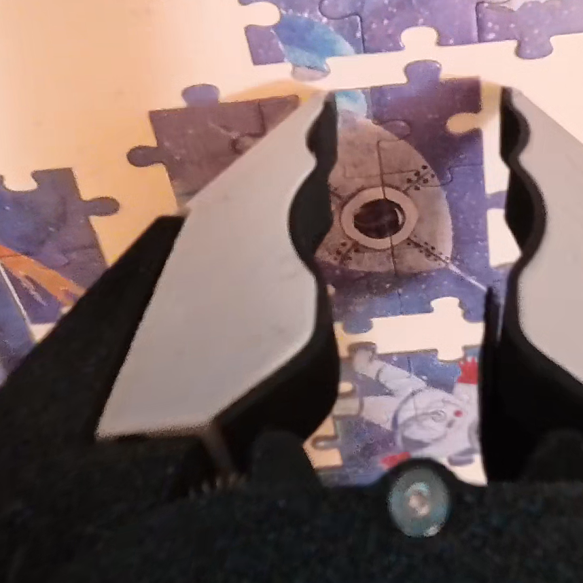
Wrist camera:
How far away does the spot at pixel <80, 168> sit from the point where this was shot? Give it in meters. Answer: 0.178 meters
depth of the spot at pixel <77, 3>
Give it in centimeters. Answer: 14.7 centimeters
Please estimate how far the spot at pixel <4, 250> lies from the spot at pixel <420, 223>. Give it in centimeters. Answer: 13.1 centimeters
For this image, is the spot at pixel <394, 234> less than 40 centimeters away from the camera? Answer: yes
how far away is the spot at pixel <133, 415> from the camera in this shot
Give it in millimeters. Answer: 75 millimeters
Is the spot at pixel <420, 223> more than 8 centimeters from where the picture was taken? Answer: yes
